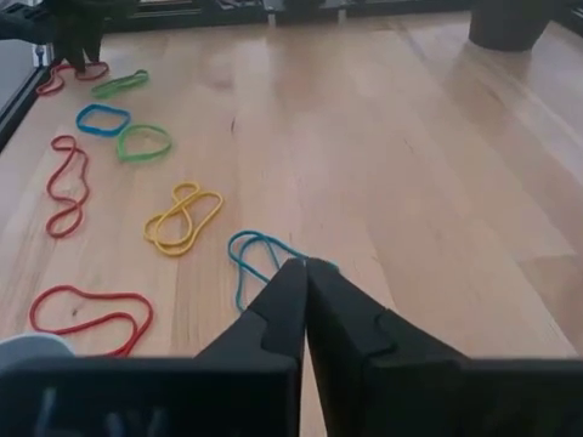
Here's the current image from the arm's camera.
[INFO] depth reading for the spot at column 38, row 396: 3.3 centimetres.
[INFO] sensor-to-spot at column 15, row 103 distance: 43.1 centimetres.
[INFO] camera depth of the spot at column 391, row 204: 32.2 centimetres.
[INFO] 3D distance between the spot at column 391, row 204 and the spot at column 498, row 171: 10.9 centimetres.
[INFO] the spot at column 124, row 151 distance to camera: 36.9 centimetres.
